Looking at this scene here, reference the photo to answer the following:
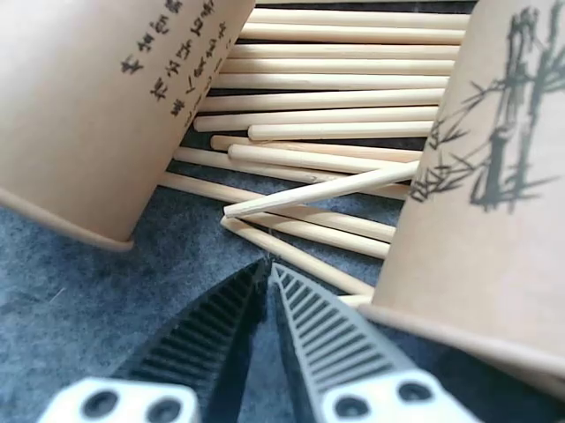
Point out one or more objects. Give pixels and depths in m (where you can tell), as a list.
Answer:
- bamboo-print cup [485,177]
- lettered cup [106,97]: 0.092 m

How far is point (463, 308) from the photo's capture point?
7.0 centimetres

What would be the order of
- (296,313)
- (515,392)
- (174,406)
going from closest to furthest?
(174,406) < (296,313) < (515,392)

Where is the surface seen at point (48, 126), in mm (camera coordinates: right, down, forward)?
(-50, -18, 86)

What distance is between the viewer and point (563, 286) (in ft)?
0.20

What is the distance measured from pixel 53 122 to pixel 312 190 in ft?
0.25

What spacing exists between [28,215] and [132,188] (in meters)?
0.03

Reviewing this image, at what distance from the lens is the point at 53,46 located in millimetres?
86

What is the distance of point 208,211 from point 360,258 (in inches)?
2.19

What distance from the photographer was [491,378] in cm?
12.6

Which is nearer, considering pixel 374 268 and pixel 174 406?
pixel 174 406

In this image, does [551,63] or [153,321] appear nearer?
[551,63]

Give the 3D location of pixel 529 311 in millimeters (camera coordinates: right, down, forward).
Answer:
(39, 16, 62)

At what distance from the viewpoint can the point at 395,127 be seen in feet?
0.44

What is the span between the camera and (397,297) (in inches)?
3.37

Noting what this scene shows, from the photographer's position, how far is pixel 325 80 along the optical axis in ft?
0.46

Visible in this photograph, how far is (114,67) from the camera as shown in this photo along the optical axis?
0.09 metres

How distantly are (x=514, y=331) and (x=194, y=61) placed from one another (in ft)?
0.31
